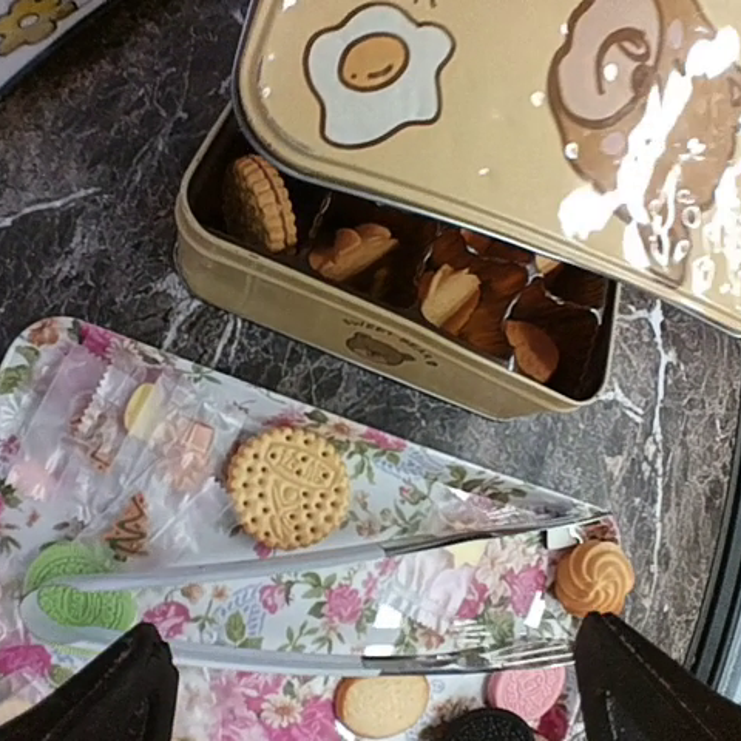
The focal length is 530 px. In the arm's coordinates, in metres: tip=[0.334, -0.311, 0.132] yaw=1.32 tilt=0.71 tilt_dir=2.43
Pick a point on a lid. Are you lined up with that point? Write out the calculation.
Lid: pixel (630, 139)
Where the gripper would land if lowered vertically: (274, 567)
Gap right in the image ~ 0.059 m
Gap up in the image ~ 0.110 m
Image right, in the arm's axes = (cos(yaw), sin(yaw)) = (cos(1.32), sin(1.32)) = (0.248, 0.969)
Image up, in the arm's axes = (-sin(yaw), cos(yaw)) = (-0.969, 0.248)
Move = gap right * image right + gap up * image up = 0.059 * (0.248, 0.969) + 0.110 * (-0.969, 0.248) = (-0.092, 0.084) m
Target = tip + move = (0.334, -0.311) + (-0.092, 0.084) = (0.242, -0.227) m
Length of the move = sqrt((-0.092)**2 + 0.084**2) = 0.125 m
Lined up (within 0.02 m)? 0.125 >= 0.02, so no
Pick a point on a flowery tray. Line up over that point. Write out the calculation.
Flowery tray: pixel (321, 610)
Where the gripper would land if lowered vertically: (274, 567)
Gap right in the image ~ 0.020 m
Gap up in the image ~ -0.021 m
Image right, in the arm's axes = (cos(yaw), sin(yaw)) = (cos(1.32), sin(1.32)) = (0.248, 0.969)
Image up, in the arm's axes = (-sin(yaw), cos(yaw)) = (-0.969, 0.248)
Move = gap right * image right + gap up * image up = 0.020 * (0.248, 0.969) + (-0.021) * (-0.969, 0.248) = (0.025, 0.014) m
Target = tip + move = (0.334, -0.311) + (0.025, 0.014) = (0.359, -0.297) m
Length of the move = sqrt(0.025**2 + 0.014**2) = 0.029 m
Lined up to begin with (within 0.02 m)? 0.029 >= 0.02, so no
